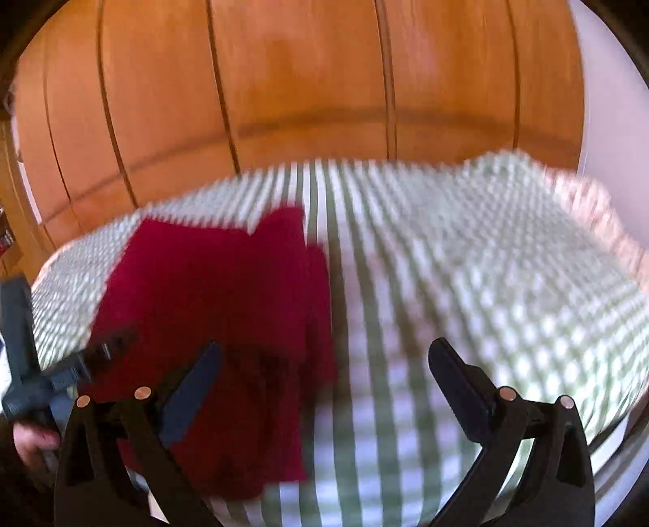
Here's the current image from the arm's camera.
(1) When you look at this photo, can you tell me which of the two, point x=425, y=255 or point x=318, y=303, is positioned farther away from the camera that took it? Tell me briefly.
Solution: Point x=425, y=255 is deeper.
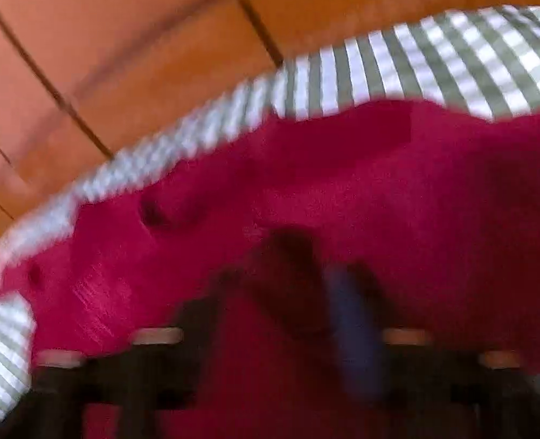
(2) When you look at this photo, can you tell me which of the two, point x=73, y=300 or point x=2, y=127, is positioned farther away from the camera that took it? Tell me briefly.
Solution: Point x=2, y=127 is deeper.
